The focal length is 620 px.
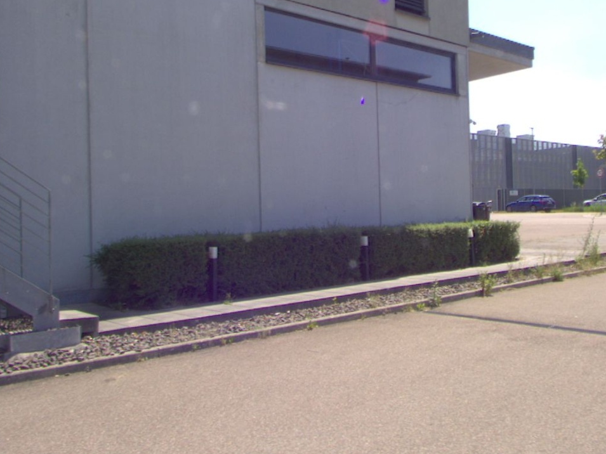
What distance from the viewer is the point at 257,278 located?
9161mm

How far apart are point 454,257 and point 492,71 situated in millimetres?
6732

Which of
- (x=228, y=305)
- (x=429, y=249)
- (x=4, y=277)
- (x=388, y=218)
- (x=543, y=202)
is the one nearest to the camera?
(x=4, y=277)

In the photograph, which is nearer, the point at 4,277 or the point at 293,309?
the point at 4,277

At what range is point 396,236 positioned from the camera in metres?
10.9

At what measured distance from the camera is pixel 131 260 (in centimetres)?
803

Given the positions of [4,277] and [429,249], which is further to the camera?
[429,249]

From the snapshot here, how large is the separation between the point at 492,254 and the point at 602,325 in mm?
5670

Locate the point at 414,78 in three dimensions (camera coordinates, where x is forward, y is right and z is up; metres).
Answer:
(15.17, 2.76, 3.52)

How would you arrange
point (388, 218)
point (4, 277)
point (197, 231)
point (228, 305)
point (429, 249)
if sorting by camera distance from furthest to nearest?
point (388, 218) → point (429, 249) → point (197, 231) → point (228, 305) → point (4, 277)

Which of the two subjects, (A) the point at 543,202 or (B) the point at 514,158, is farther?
(B) the point at 514,158

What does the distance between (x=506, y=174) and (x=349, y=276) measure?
71.2m

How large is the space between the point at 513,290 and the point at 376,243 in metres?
2.44

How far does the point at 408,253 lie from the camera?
36.5 feet

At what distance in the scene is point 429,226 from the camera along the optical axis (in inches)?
455

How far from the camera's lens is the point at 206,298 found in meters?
8.81

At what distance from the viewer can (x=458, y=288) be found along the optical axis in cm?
1005

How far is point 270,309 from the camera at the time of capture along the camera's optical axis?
8.04 metres

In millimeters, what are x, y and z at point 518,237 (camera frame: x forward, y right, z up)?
(13296, 4667, -213)

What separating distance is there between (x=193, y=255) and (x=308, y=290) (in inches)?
76.7

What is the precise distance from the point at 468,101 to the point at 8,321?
430 inches

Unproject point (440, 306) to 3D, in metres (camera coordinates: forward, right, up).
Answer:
(9.13, 2.03, -1.13)

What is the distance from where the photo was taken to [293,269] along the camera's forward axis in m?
9.53
